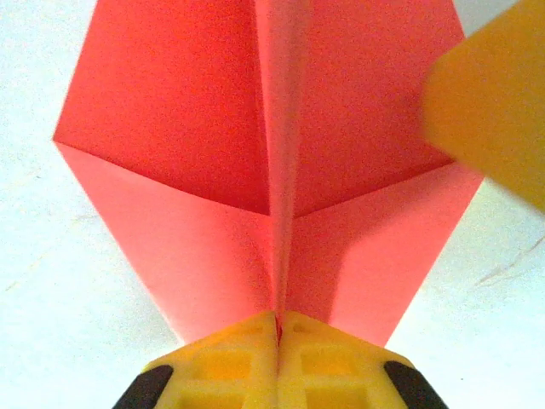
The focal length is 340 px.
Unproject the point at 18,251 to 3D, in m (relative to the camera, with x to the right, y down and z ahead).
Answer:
(-0.074, 0.014, 0.096)

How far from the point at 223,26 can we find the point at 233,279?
7.2 cm

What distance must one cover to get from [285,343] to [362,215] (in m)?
0.047

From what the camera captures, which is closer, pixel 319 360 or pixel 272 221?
pixel 319 360

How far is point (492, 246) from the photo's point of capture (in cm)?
11.4

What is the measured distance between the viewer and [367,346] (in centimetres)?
7.0

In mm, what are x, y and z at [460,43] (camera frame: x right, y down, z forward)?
(55, -47, 98)

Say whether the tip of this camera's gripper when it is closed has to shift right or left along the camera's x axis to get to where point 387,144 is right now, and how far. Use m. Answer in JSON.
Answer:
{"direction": "right", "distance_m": 0.033}

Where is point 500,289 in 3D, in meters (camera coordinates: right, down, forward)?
(0.080, 0.030, 0.117)

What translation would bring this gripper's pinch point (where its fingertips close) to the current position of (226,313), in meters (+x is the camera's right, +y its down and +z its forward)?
(-0.016, -0.001, 0.009)

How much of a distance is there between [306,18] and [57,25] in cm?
6.7

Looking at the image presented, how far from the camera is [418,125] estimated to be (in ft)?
0.333

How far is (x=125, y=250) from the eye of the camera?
0.323 ft

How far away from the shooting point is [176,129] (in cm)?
9.3

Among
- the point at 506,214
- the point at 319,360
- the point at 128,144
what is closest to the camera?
the point at 319,360

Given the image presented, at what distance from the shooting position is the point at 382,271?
0.107m

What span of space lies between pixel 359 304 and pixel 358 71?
2.83 inches

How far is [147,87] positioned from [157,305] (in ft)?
0.211

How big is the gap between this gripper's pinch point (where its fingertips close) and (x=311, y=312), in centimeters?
1.6

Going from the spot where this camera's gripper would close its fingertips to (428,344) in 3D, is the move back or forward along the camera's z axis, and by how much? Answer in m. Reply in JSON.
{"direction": "forward", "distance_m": 0.024}

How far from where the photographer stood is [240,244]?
0.099m

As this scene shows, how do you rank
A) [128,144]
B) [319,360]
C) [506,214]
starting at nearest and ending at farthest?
[319,360], [128,144], [506,214]

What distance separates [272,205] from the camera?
0.324 ft

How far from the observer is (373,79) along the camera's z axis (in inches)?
3.88

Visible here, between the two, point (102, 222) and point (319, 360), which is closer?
point (319, 360)

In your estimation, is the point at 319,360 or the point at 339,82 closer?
the point at 319,360
